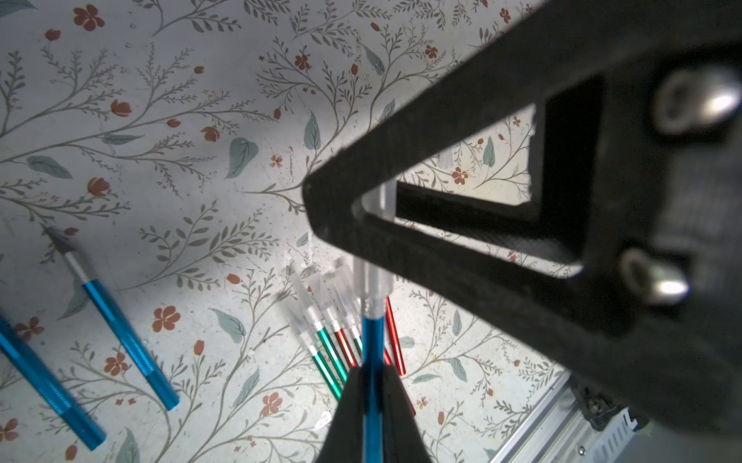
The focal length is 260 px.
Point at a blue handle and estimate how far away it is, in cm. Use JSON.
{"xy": [106, 306], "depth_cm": 16.5}
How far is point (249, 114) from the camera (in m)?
0.208
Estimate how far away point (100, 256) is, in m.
0.169
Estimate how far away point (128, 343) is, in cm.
16.6
